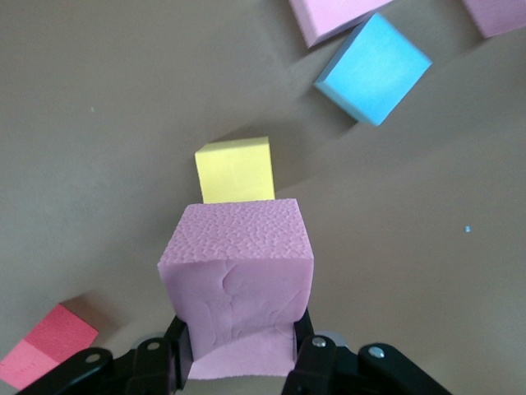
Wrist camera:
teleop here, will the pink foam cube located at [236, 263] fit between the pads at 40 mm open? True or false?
False

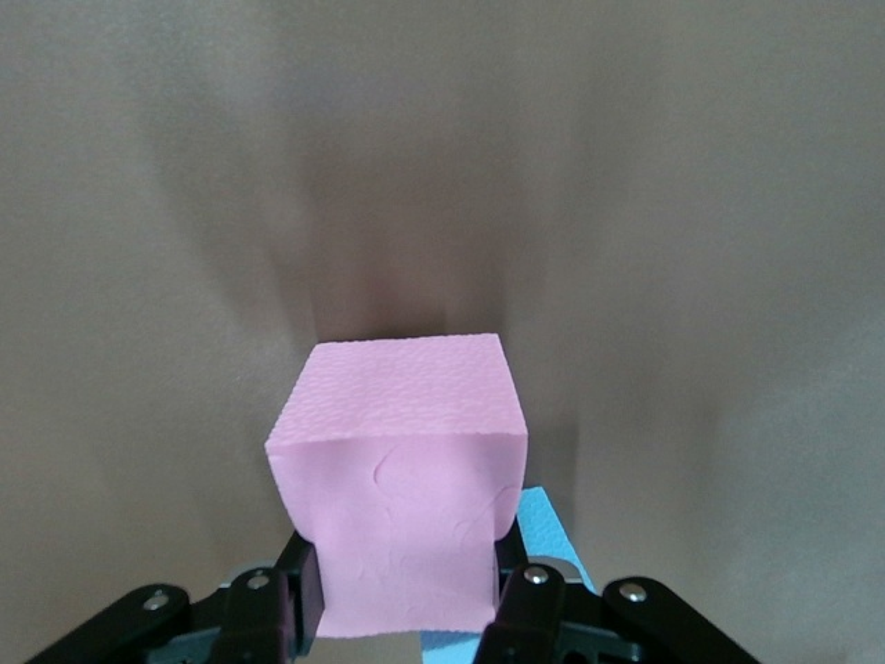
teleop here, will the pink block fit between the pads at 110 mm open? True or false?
True

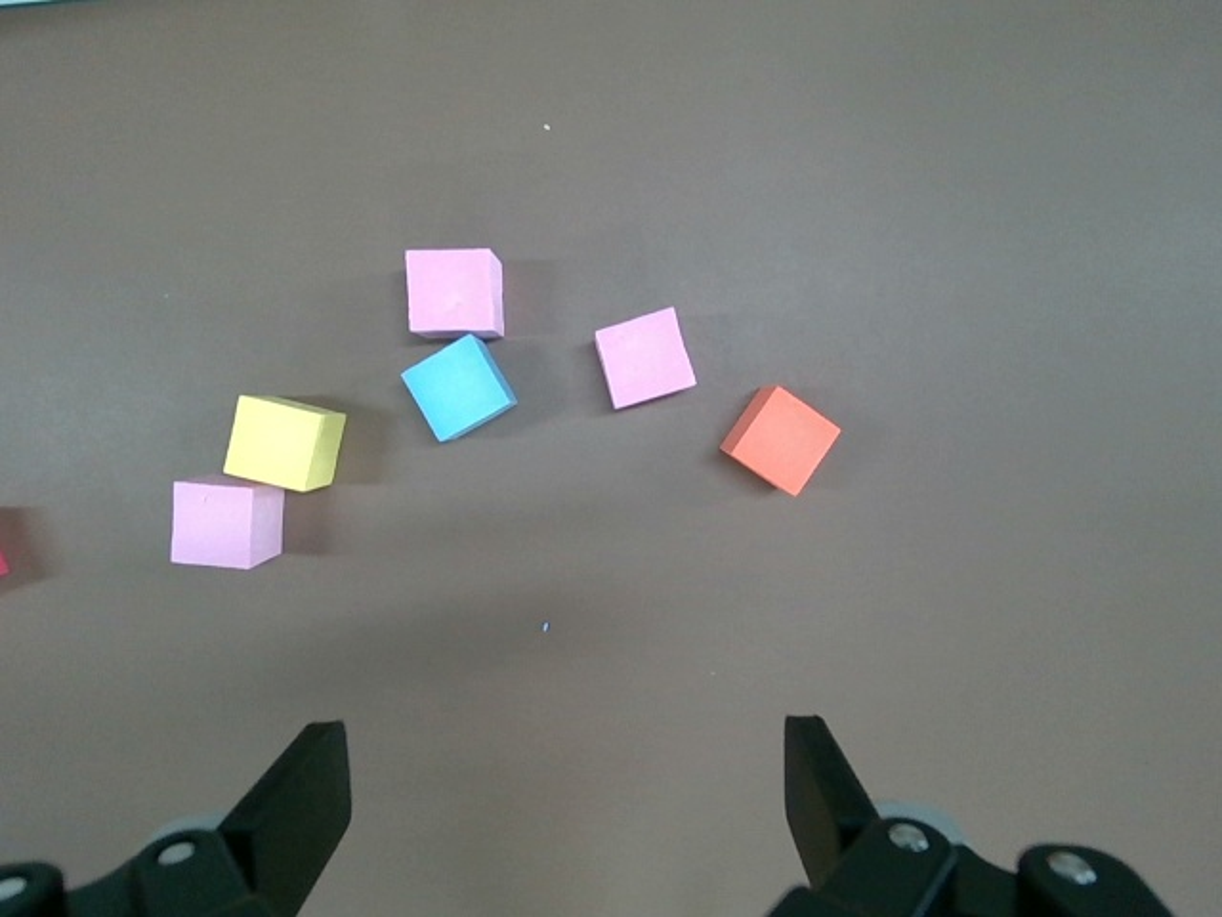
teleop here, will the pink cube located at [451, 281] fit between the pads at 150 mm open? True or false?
True

